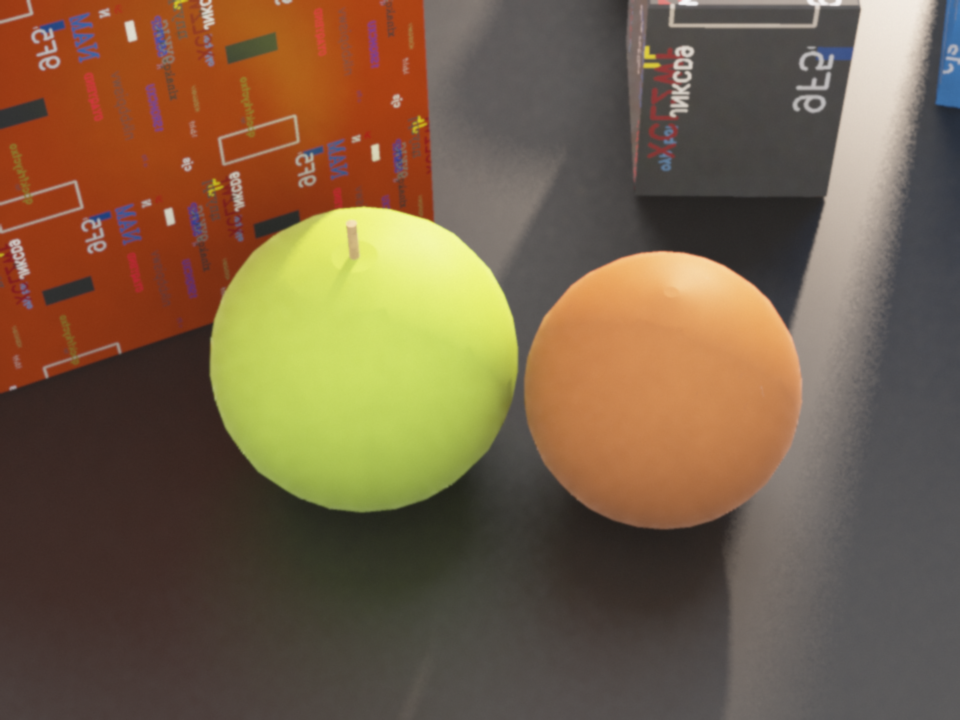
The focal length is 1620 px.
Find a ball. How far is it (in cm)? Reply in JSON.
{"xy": [662, 390], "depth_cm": 36.0}
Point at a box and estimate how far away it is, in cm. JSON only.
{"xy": [737, 94], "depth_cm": 46.2}
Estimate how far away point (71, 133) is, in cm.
39.4
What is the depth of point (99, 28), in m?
0.38
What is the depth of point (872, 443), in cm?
42.4
